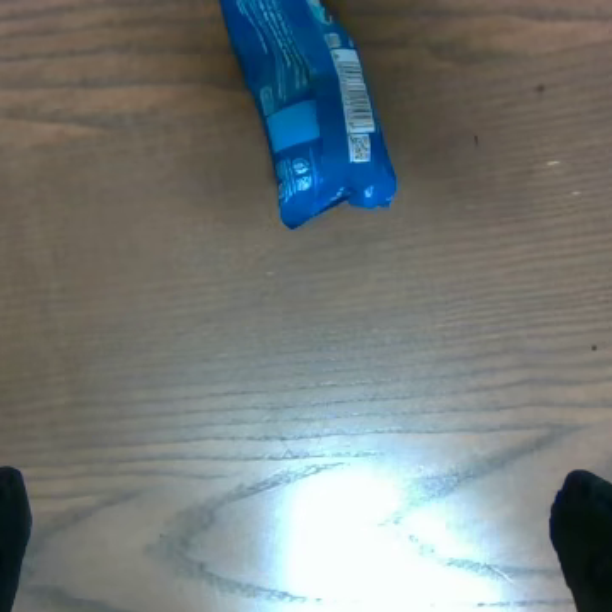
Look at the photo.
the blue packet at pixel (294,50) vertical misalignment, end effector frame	6.8 cm up.
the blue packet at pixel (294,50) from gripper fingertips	19.8 cm.
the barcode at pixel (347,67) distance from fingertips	19.5 cm.
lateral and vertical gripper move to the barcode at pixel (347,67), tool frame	2.6 cm right, 6.1 cm up.
